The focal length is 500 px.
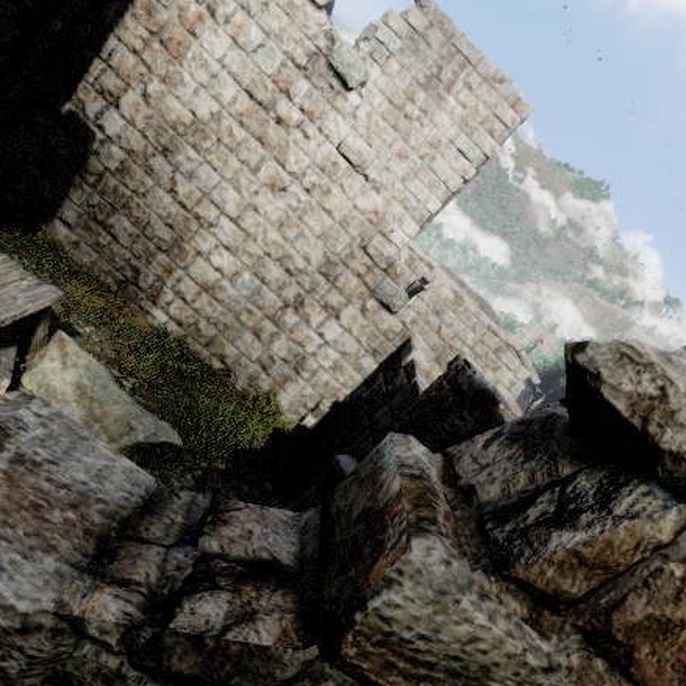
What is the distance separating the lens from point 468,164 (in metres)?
14.2

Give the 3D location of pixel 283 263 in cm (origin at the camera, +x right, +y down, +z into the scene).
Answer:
(-122, -160, 1026)

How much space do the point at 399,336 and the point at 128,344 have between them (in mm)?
5361

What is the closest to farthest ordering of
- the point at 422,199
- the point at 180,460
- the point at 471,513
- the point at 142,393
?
the point at 471,513, the point at 180,460, the point at 142,393, the point at 422,199

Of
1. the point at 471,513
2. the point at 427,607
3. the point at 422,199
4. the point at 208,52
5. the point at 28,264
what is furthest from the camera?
the point at 422,199

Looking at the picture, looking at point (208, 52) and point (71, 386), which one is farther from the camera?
point (208, 52)

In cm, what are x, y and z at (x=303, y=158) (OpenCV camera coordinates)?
(-76, -350, 980)

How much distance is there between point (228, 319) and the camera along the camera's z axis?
34.5 ft

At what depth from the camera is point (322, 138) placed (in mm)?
9724

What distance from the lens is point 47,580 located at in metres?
1.41

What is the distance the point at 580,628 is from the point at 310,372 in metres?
9.57

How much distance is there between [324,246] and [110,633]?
9.27 meters

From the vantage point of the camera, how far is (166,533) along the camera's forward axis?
1.78 meters

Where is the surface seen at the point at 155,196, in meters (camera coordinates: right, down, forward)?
(-3.66, -2.84, 9.88)

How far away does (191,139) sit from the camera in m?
9.66

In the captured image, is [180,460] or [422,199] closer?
[180,460]

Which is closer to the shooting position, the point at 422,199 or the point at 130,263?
the point at 130,263

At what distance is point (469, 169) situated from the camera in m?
14.2

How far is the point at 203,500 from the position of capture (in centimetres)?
204

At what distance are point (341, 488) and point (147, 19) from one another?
10.2 m

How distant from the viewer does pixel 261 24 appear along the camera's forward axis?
30.4 feet

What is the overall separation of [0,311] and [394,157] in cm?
1127

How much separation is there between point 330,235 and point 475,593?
30.4 ft
